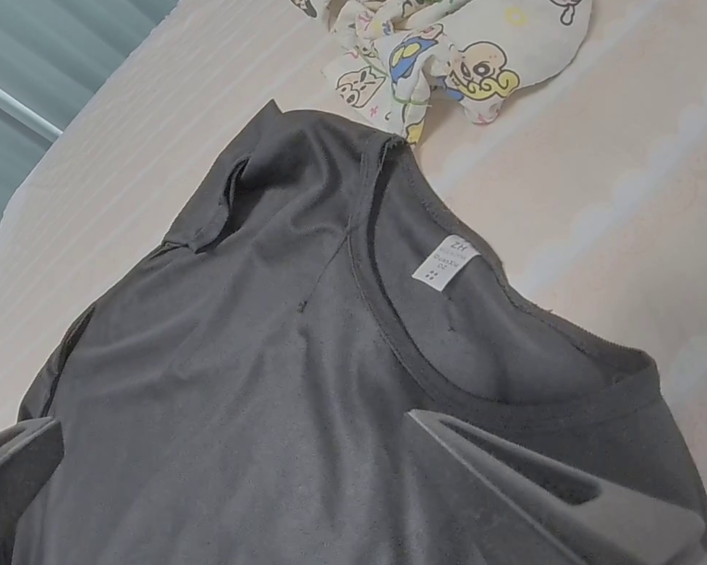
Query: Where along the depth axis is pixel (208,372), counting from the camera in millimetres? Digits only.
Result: 240
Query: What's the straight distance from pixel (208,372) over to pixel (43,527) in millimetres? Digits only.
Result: 256
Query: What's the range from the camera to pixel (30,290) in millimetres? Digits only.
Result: 495
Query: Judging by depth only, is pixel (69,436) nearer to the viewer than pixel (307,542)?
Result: no
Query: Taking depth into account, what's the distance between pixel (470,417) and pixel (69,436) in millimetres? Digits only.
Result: 345
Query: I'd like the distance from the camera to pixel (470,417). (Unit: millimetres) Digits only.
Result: 170
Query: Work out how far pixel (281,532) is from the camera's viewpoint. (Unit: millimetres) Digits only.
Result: 179
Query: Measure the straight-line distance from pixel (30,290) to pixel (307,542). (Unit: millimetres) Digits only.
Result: 638
